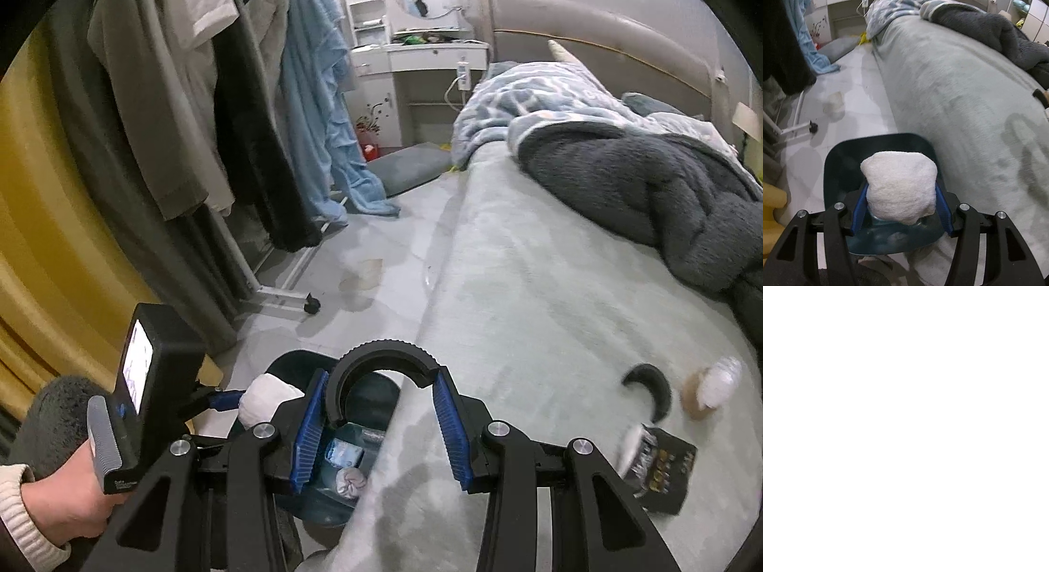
The vector from the bed at x=957, y=87 to the dark blue bin at x=880, y=145 has a length of 7.5 inches.
The vector from the spot at x=805, y=183 to the floor at x=857, y=87 has a length of 23.5 inches.
The vector from the spot at x=921, y=132 to the spot at x=826, y=196 has a length of 9.1 inches.
The vector from the spot at x=823, y=68 to the spot at x=966, y=209 has a length of 45.0 inches.
